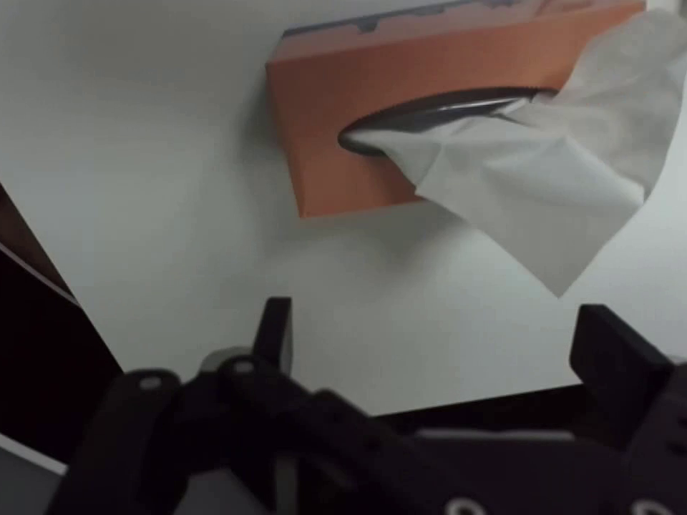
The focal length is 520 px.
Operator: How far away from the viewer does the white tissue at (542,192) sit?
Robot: 27.9 cm
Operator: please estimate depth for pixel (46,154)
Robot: 50.5 cm
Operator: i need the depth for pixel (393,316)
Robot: 60.8 cm
